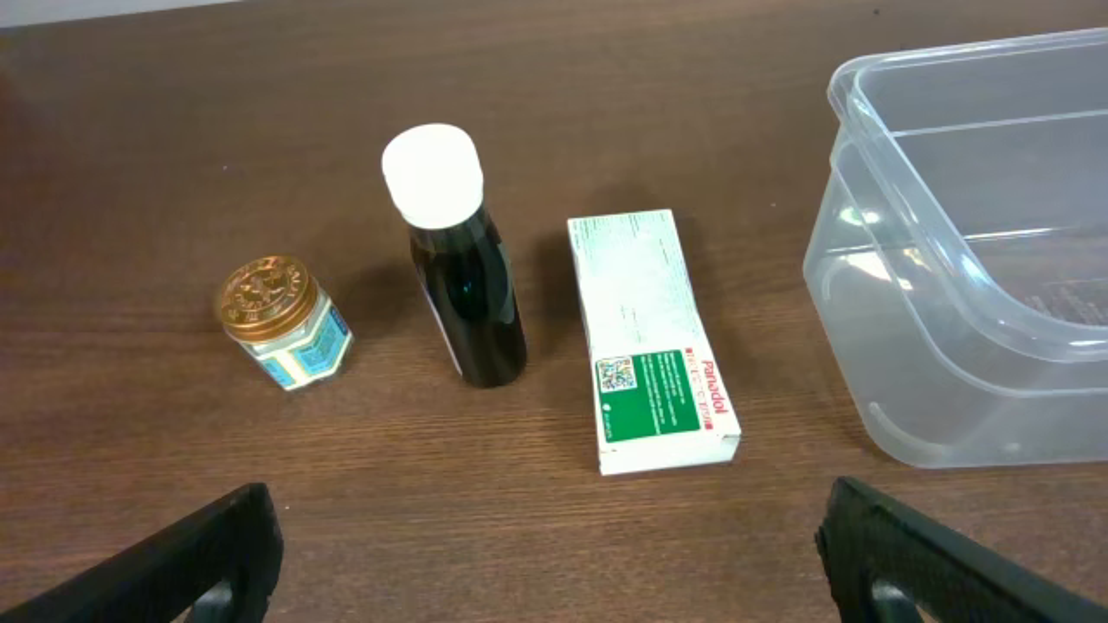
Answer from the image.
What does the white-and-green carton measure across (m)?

approximately 0.045 m

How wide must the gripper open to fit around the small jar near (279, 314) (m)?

approximately 0.038 m

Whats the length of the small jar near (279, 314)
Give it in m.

approximately 0.059 m

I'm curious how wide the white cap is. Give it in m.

approximately 0.028 m

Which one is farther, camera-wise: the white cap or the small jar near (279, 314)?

the small jar

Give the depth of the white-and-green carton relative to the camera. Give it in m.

approximately 0.202 m

